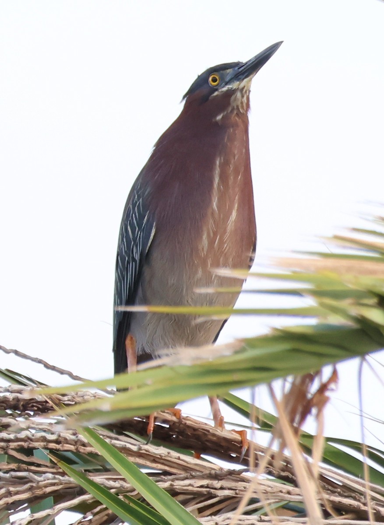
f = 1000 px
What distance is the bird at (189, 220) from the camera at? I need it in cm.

About 83.7cm.

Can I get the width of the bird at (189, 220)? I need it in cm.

Looks like 11.6cm.

